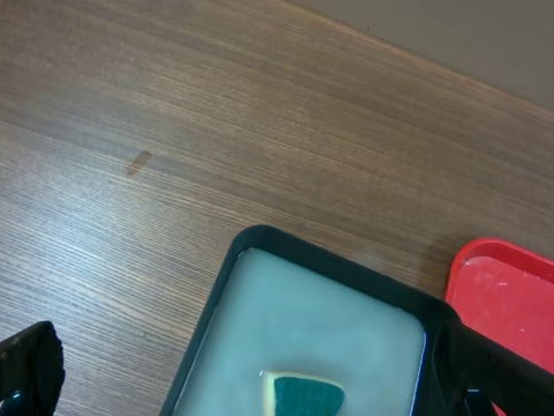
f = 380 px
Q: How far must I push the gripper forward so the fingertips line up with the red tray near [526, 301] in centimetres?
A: 19.5 centimetres forward.
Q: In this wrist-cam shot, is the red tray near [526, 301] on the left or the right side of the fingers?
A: The answer is right.
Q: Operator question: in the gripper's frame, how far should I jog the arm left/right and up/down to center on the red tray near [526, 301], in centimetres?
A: Shift 25.2 centimetres right and 15.0 centimetres down.
